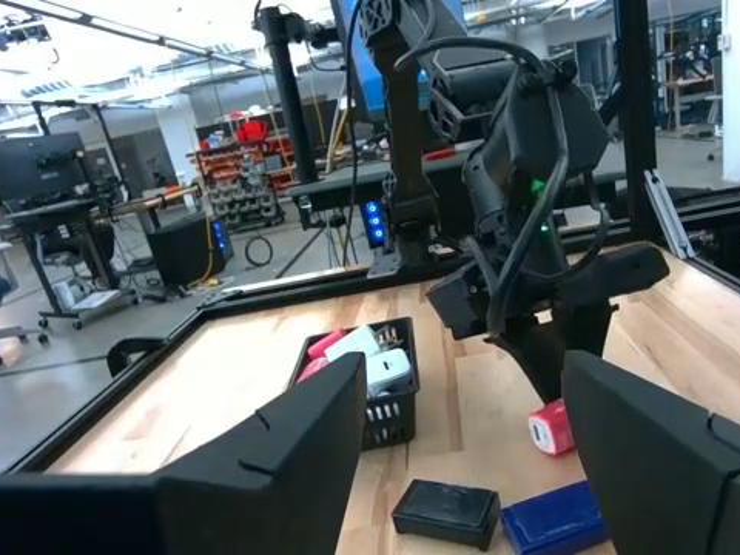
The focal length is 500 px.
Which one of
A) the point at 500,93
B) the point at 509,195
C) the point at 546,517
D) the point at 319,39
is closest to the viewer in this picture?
the point at 546,517

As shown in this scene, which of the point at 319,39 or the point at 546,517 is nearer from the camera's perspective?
the point at 546,517

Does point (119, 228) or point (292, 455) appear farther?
point (119, 228)

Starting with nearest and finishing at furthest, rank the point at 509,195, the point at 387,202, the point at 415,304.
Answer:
the point at 509,195, the point at 415,304, the point at 387,202

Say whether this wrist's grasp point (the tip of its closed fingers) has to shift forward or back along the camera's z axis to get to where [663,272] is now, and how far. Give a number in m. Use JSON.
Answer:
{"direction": "forward", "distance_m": 0.174}

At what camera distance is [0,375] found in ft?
10.324

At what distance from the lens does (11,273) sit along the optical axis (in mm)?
3812

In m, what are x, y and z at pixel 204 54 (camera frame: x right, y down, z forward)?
(-1.404, -1.911, 4.448)

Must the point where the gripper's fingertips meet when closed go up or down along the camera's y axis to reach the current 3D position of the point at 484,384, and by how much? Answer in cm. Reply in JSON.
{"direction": "down", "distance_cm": 7.8}

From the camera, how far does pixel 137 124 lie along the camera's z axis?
4564 mm

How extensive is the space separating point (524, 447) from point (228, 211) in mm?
4554

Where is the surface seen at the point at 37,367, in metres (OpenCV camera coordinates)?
(-1.914, 0.525, 3.087)

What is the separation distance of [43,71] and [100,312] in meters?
2.132

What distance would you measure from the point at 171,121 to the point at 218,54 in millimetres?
706

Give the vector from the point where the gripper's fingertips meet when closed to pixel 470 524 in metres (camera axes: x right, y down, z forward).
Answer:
(0.038, 0.125, 0.178)

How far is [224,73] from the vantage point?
4.560 m

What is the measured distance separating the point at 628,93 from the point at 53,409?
2.767 meters

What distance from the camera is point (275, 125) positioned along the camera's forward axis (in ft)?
14.542

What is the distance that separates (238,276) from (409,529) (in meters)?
3.486

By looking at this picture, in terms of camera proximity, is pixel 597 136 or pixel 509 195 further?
pixel 509 195

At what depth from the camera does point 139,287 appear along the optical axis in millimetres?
3867

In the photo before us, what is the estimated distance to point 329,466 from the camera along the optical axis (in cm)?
7.8

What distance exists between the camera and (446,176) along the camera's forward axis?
103.2cm

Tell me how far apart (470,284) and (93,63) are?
5.036 m

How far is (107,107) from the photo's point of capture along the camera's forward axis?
4.519 meters

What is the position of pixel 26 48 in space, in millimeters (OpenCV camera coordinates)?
(-2749, -1850, 4331)

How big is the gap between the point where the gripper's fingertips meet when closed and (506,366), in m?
0.383
